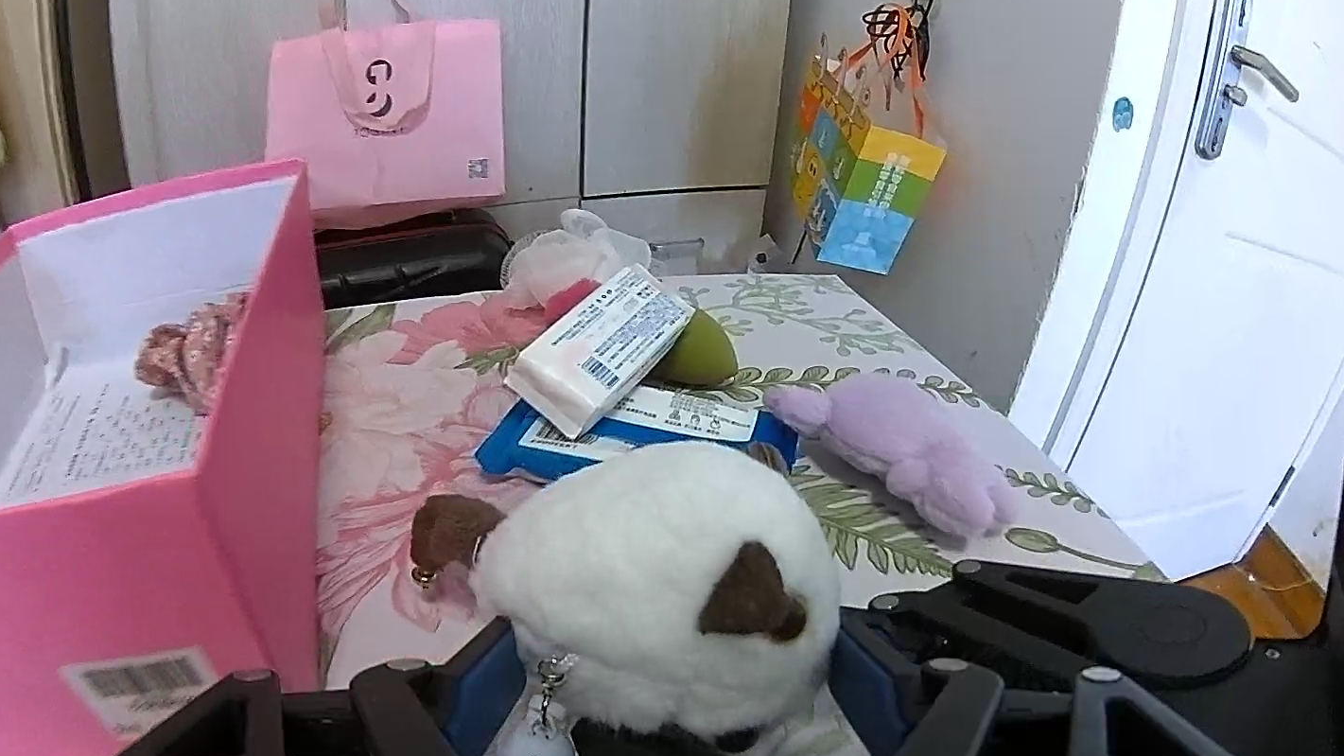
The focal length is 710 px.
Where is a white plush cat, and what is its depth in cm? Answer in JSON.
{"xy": [653, 582], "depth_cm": 13.3}
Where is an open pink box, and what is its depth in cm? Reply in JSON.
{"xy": [219, 487], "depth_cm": 13.7}
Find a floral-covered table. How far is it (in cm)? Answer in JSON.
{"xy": [399, 382], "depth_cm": 35.1}
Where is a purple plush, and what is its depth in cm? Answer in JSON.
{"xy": [908, 448], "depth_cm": 28.8}
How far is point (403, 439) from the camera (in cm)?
31.5
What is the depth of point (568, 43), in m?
0.897
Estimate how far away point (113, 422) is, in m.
0.295
